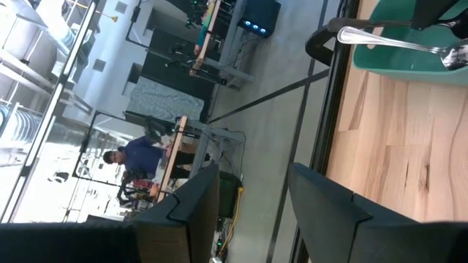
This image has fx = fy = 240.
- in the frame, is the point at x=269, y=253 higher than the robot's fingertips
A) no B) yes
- A)
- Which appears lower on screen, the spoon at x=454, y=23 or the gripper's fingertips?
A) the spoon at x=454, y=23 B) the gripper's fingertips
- B)
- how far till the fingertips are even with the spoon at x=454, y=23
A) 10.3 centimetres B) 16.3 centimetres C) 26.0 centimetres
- B)
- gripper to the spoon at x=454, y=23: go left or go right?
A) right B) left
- A)
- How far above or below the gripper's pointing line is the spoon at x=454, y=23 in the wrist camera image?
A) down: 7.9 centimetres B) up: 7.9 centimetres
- B)
